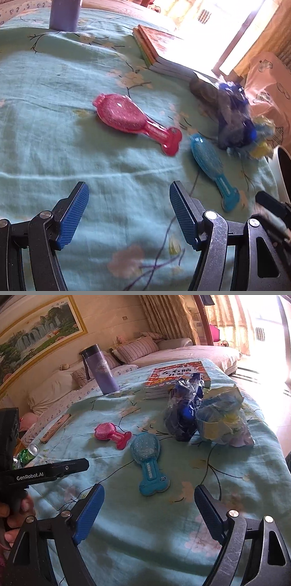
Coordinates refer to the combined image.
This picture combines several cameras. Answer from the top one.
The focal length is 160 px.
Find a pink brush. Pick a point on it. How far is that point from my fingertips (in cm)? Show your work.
Where the fingertips would meet: at (127, 184), depth ≈ 13.1 cm
Pink brush: at (135, 120), depth ≈ 16.2 cm
Ahead = object depth - fingertip depth = 16.2 - 13.1 = 3.1 cm
Right of the fingertips ≈ 0.8 cm
Down from the fingertips ≈ -5.7 cm
Distance = √(ahead² + right² + down²) = √(3.1² + 0.8² + (-5.7)²) = 6.5 cm
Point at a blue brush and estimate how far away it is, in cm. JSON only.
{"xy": [213, 170], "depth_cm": 16.3}
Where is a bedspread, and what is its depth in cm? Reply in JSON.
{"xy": [32, 141], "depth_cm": 12.8}
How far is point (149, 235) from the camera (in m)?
0.116
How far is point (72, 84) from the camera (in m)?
0.181
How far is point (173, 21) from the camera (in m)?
2.557
